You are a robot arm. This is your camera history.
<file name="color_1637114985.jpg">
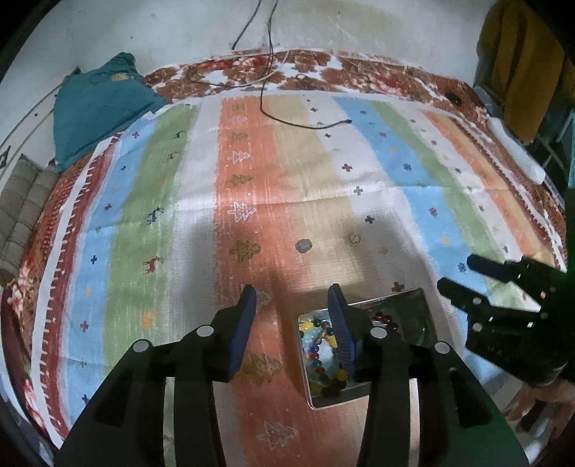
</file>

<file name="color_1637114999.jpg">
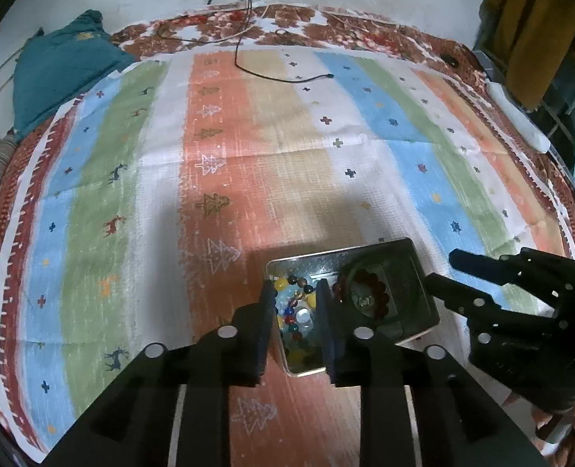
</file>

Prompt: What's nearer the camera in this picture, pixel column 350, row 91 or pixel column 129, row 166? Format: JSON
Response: {"answer": "pixel column 129, row 166"}

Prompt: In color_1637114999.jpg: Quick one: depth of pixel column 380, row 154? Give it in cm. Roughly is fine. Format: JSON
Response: {"answer_cm": 34}

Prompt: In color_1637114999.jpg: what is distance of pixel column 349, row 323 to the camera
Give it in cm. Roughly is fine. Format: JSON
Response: {"answer_cm": 9}

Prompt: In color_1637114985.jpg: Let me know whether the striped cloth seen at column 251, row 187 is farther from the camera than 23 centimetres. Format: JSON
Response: {"answer": true}

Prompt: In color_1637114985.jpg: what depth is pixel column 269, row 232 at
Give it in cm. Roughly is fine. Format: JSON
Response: {"answer_cm": 30}

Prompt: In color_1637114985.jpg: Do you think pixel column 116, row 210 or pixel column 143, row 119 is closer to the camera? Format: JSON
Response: {"answer": "pixel column 116, row 210"}

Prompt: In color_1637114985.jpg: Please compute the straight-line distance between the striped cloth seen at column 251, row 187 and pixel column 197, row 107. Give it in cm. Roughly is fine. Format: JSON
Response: {"answer_cm": 36}

